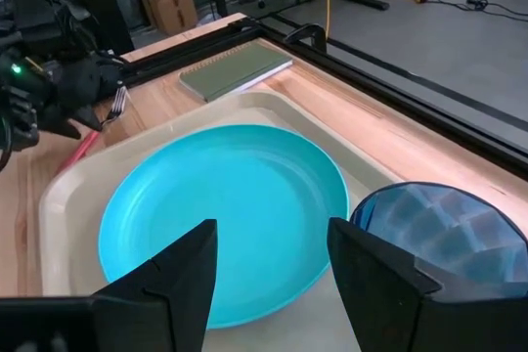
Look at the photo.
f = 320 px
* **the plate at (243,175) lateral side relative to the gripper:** left
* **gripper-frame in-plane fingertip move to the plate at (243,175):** 0.014 m to the left and 0.077 m down
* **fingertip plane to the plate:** 0.265 m
